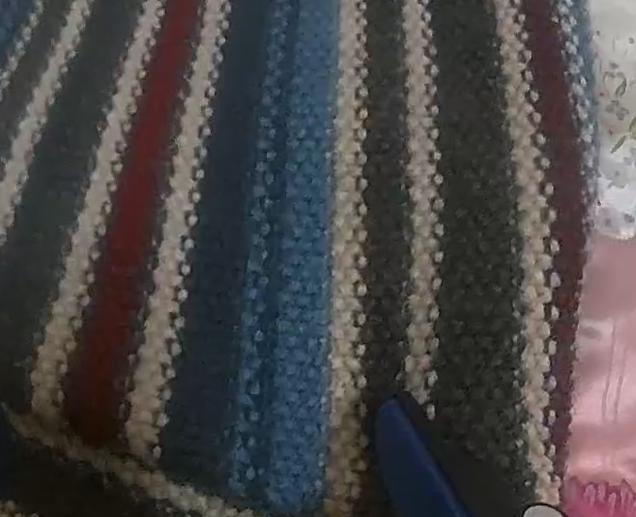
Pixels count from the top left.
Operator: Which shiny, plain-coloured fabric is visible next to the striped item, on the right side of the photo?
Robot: A pink fabric
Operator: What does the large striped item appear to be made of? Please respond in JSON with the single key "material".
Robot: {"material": "knitted yarn"}
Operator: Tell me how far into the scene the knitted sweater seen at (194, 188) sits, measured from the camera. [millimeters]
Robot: 149 mm
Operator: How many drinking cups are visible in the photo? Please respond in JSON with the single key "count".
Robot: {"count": 0}
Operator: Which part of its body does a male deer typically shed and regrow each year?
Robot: Its antlers
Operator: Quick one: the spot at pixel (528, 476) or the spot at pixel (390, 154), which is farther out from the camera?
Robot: the spot at pixel (390, 154)
